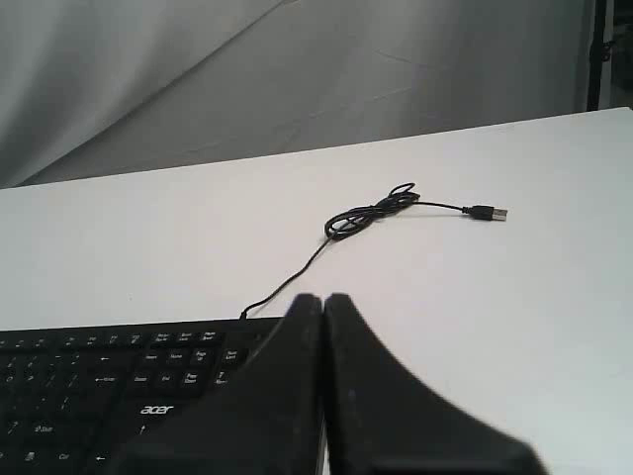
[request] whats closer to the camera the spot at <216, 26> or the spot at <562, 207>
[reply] spot at <562, 207>
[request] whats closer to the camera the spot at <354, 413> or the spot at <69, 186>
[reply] spot at <354, 413>
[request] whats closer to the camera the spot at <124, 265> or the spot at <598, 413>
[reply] spot at <598, 413>
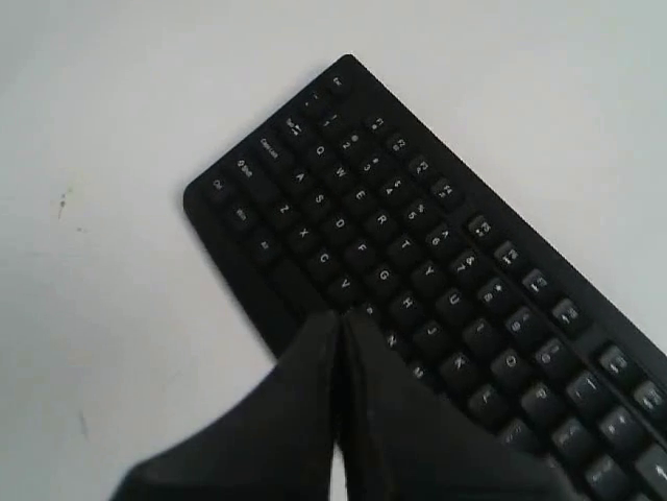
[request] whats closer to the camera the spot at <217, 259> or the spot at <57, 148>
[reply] spot at <217, 259>
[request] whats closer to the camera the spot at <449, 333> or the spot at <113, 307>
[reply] spot at <449, 333>
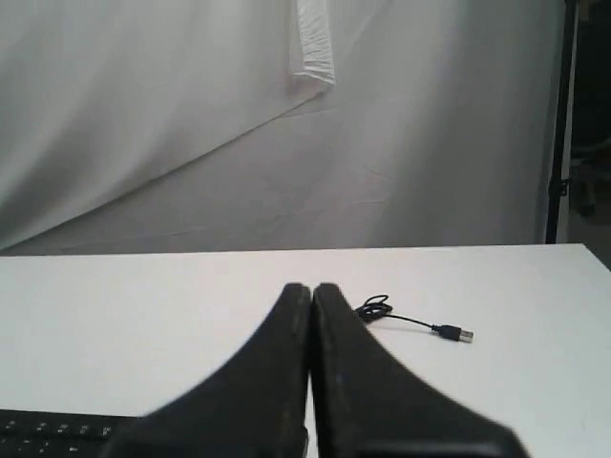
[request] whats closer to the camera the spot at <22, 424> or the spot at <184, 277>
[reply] spot at <22, 424>
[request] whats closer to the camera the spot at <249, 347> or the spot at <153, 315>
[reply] spot at <249, 347>
